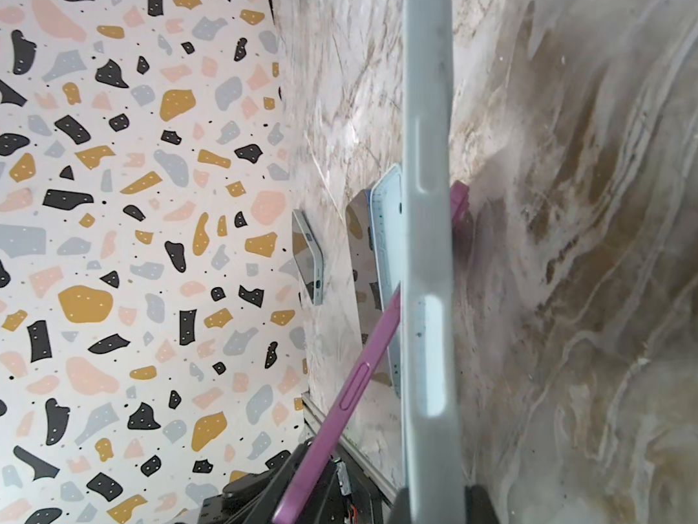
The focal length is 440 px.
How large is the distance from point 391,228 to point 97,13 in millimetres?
702

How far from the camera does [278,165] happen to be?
823 mm

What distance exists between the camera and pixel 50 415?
0.73 meters

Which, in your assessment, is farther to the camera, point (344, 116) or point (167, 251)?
point (167, 251)

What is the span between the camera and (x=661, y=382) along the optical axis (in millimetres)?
117

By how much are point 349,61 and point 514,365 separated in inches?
12.07

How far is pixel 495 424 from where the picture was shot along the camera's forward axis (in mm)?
210

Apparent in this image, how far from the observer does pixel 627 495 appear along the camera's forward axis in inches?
5.24

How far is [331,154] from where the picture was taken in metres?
0.48

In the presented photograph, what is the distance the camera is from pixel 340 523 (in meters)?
0.47

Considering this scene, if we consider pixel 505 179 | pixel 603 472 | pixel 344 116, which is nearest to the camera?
pixel 603 472

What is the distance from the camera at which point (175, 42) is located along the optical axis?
80.1 cm

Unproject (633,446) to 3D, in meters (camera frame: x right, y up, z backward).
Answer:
(0.094, -0.058, -0.129)

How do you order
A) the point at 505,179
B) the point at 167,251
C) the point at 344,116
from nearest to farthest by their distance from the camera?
the point at 505,179, the point at 344,116, the point at 167,251

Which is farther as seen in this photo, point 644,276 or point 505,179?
point 505,179

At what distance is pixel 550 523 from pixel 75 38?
0.88 meters

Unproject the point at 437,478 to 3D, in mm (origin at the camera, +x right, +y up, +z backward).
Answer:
(16, -37, -77)

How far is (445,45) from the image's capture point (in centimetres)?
10.3

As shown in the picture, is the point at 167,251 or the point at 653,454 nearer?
the point at 653,454

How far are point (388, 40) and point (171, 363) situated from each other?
0.62 meters

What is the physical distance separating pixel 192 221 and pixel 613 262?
0.74 metres

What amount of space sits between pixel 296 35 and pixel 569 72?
528 mm

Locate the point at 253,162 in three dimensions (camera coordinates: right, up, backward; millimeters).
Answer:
(-157, 164, -816)
